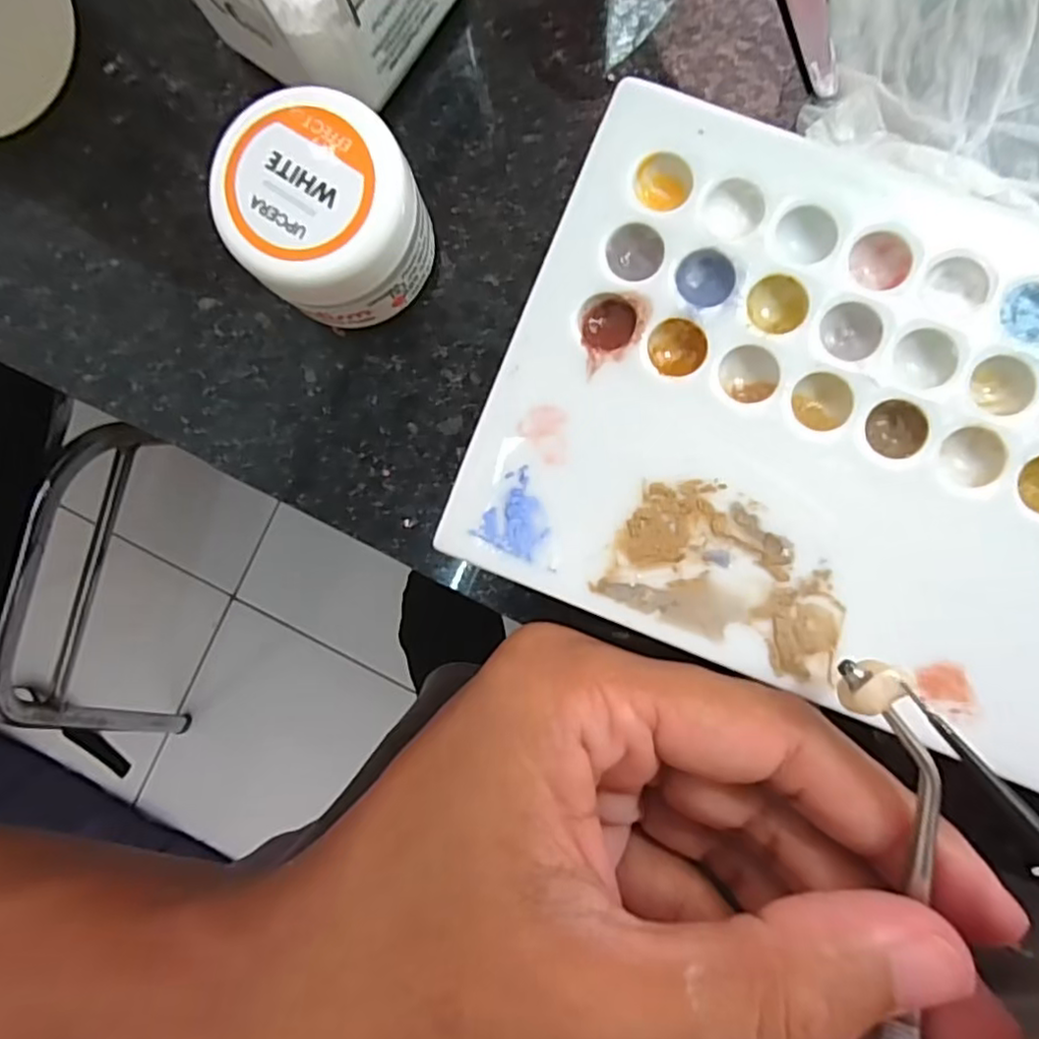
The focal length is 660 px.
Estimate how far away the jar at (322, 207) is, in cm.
12.1
